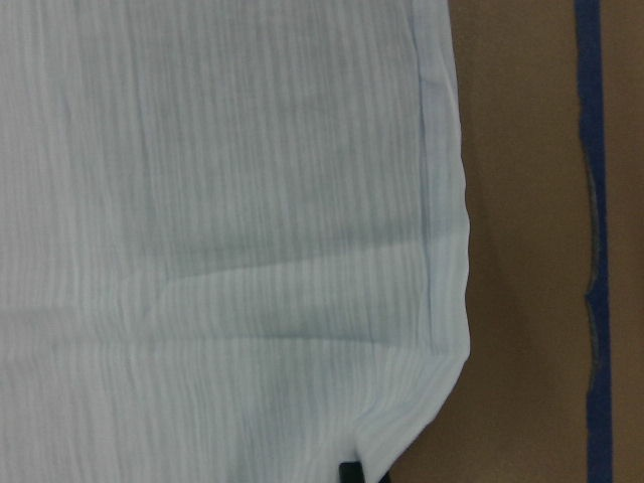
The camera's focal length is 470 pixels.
Input: Depth estimate for the spot at pixel 506,63, please. [mm] No need to be exact.
Output: 188 millimeters.
Input: Can you estimate how far the spot at pixel 495,172 is from the spot at pixel 506,63? [mm] No need to be exact.
Output: Roughly 44 millimeters in a straight line.
Input: how far the spot at pixel 548,65 from the spot at pixel 330,172
[mm] No need to be exact.
Output: 97 millimeters
